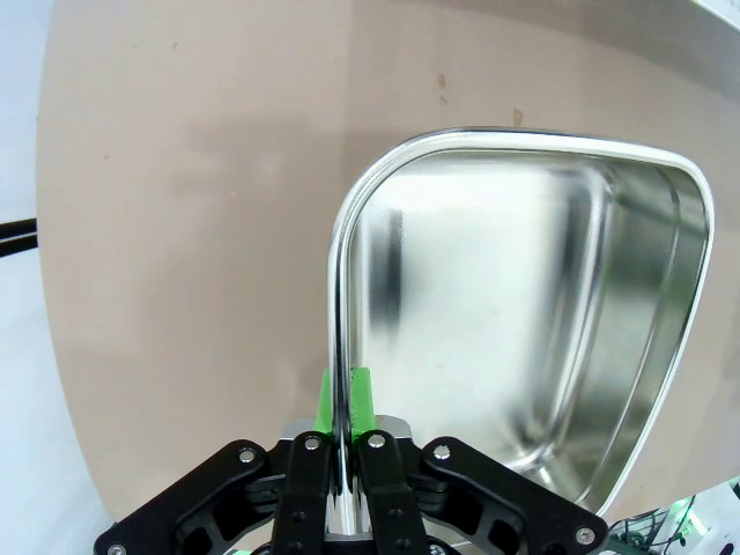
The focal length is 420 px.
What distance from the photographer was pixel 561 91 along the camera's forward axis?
25.4 cm

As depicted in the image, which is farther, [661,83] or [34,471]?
[34,471]

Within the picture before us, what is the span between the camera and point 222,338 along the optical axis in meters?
0.297

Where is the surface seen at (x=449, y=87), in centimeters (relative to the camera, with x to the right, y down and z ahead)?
(5.9, -13.3, 25.4)

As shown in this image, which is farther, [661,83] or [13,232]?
[13,232]

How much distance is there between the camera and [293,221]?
27.6 cm

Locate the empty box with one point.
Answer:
[520,335]

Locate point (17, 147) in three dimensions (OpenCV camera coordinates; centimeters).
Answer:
(-80.5, -32.7, 70.9)

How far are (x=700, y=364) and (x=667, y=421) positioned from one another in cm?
6.6

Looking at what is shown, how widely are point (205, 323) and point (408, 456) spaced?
8.94 inches

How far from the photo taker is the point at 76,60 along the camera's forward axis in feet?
0.786

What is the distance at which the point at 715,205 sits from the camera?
0.892 feet

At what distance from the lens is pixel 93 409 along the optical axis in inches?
12.35

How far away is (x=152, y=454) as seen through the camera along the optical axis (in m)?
0.325

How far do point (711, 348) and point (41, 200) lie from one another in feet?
2.042

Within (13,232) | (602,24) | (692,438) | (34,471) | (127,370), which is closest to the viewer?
(602,24)

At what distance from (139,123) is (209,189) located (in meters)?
0.076

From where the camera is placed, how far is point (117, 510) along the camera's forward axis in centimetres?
34.7
